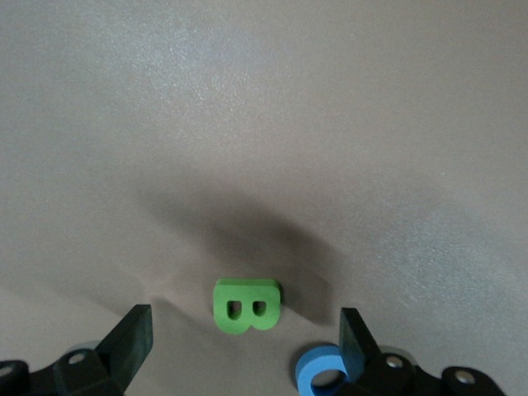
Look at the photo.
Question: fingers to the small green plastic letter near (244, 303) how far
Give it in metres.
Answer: 0.023 m away.

